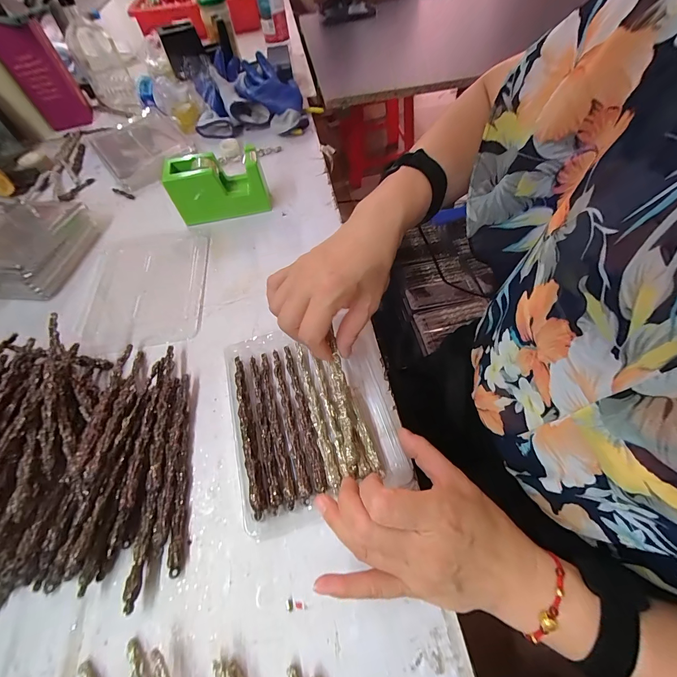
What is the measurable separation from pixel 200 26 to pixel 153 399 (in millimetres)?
998

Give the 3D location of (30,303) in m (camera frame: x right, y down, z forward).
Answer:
(-0.401, -0.045, 0.422)

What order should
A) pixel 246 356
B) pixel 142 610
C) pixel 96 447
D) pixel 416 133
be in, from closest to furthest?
pixel 142 610, pixel 96 447, pixel 246 356, pixel 416 133

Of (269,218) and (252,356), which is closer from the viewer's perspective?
(252,356)

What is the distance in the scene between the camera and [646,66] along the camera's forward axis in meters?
0.19

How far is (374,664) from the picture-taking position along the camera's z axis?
0.22 m

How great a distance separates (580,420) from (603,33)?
0.26 m

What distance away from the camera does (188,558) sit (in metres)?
0.26

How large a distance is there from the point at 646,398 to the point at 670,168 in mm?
117

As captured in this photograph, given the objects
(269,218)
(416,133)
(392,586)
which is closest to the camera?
(392,586)

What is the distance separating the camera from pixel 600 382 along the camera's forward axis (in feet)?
0.61

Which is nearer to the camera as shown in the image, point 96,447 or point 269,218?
point 96,447

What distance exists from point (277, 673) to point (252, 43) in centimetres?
138.4

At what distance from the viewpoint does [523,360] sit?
243mm

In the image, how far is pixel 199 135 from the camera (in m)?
0.60

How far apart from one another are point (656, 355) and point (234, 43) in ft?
3.46

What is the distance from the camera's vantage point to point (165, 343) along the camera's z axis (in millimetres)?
376

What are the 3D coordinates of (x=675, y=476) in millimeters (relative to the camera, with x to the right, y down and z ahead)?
(164, 67, 158)

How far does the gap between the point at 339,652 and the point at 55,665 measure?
20.8 centimetres

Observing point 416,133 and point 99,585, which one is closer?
point 99,585

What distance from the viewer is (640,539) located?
21.9 centimetres

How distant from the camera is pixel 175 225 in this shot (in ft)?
1.55

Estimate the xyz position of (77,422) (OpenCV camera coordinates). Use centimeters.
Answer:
(-24.5, 7.9, 30.4)
